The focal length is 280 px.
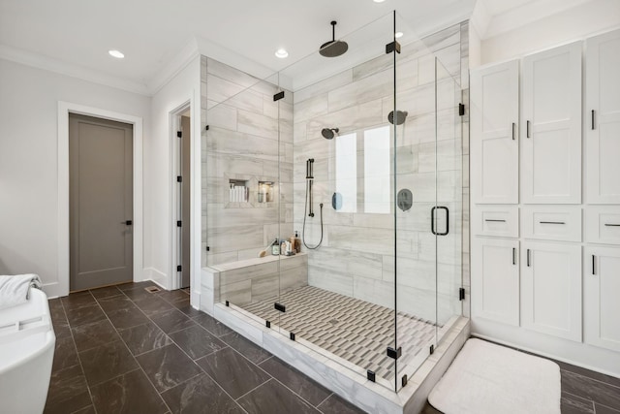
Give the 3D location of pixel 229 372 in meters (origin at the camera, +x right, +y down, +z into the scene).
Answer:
(-0.56, 1.14, 1.93)

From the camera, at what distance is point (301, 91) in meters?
2.98

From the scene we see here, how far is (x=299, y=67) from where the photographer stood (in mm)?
2758

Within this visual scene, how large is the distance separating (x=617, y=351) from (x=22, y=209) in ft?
18.3

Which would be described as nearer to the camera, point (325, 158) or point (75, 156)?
point (325, 158)

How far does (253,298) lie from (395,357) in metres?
1.69

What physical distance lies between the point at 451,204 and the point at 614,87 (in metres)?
1.24

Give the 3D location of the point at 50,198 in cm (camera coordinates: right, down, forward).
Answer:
(-313, -11, 338)

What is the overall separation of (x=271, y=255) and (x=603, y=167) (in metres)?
2.91

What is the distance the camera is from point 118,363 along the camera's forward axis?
6.69 ft

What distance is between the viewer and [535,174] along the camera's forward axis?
214cm

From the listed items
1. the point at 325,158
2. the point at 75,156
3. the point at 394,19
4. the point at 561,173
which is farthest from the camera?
the point at 75,156

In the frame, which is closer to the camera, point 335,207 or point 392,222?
point 392,222

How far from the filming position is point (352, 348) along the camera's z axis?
6.88 feet

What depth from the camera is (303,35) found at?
293 centimetres

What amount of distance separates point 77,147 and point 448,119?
4.37 metres

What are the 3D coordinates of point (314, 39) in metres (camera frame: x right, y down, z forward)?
(0.05, -1.80, 3.00)

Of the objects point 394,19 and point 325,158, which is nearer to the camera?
point 394,19

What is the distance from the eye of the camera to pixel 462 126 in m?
2.50

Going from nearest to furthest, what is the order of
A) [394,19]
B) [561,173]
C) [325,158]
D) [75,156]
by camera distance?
[394,19]
[561,173]
[325,158]
[75,156]

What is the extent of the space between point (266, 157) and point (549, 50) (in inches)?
104

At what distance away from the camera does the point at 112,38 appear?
295 cm

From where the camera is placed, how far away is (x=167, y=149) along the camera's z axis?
12.2ft
